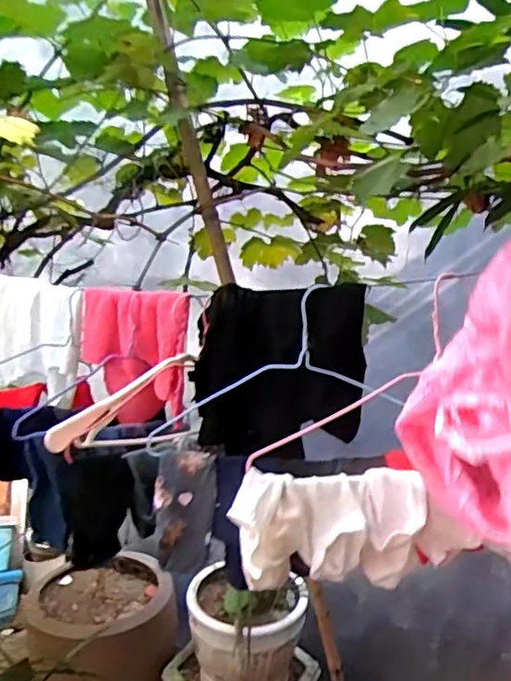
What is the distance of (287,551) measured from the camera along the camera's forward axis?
54.7cm

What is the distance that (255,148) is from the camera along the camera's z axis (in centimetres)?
134.1

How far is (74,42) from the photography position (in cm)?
128.9

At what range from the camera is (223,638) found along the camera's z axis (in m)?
1.68

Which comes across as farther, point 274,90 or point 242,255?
point 242,255

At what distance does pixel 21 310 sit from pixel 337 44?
0.76m

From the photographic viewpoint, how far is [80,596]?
197.0 centimetres

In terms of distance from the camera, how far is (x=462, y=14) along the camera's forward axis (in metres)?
0.99

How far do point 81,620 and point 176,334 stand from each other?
146.5 centimetres

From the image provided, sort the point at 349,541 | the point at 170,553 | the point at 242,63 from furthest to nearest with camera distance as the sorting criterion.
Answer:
1. the point at 242,63
2. the point at 170,553
3. the point at 349,541

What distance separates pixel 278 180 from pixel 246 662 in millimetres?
1297

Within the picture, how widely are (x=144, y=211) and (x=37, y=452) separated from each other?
95.0 centimetres

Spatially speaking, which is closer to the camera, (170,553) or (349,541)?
(349,541)

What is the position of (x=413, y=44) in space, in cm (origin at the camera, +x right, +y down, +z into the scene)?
(28.1, -52.2, 105.1)

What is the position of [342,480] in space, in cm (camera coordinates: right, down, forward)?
(8.5, 13.6, 55.8)

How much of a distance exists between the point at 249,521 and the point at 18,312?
73.0 cm

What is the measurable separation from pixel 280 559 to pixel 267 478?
8.1 cm

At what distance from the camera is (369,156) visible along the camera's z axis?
126.1 centimetres

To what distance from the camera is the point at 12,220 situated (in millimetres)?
1782

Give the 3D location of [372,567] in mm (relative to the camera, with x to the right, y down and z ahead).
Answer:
(119, 230, 574)

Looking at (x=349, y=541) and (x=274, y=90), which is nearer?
(x=349, y=541)

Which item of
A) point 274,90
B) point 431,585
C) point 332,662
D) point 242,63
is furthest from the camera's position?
point 431,585

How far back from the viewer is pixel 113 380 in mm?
916
